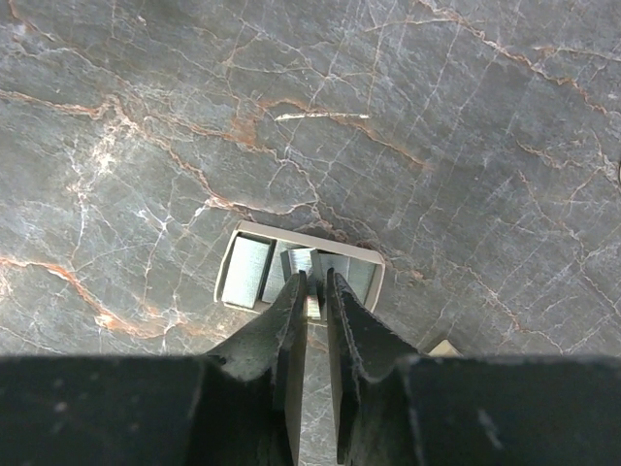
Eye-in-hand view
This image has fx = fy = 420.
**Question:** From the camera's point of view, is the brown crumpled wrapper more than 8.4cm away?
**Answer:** no brown crumpled wrapper in this image

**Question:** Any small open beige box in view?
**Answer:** yes

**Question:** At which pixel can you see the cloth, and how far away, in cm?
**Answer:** no cloth visible

